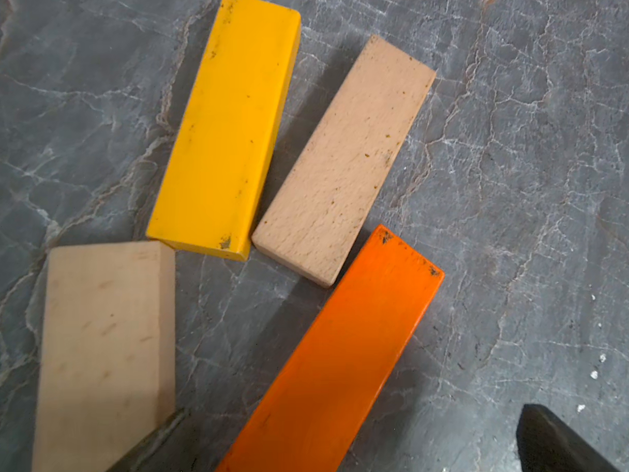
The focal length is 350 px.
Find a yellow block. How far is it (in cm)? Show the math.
Location: (222, 152)
Opposite edges: (195, 251), (268, 3)
Apparent size = √((268 − 195)² + (251 − 3)²) = 259 px
Physical size ≈ 9.0 cm
Distance from the camera = focal length × physical size ÷ apparent size = 350 × 9.0 ÷ 259 = 12.2 cm
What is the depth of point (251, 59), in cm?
12.4
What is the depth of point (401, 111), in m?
0.13
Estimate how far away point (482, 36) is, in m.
0.16
